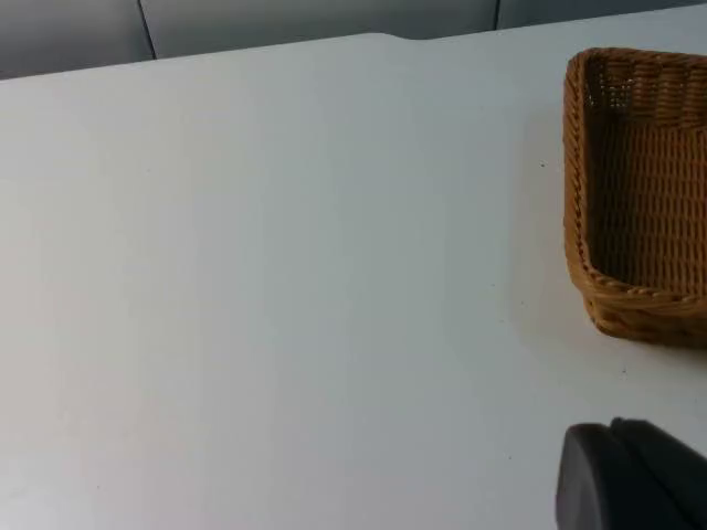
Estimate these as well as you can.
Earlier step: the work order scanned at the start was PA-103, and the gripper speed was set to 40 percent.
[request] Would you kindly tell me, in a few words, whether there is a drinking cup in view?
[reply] No, there isn't one.
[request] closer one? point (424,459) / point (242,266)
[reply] point (424,459)
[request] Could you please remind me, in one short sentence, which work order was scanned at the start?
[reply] The work order scanned was PA-103.
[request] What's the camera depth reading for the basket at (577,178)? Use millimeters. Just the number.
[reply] 510
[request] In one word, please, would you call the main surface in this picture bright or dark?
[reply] Bright
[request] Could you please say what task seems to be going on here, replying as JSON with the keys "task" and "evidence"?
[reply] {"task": "unclear, possibly picking or placing items with a basket", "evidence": "a dark gripper part and a brown woven basket are in view, but nothing is seen being handled"}
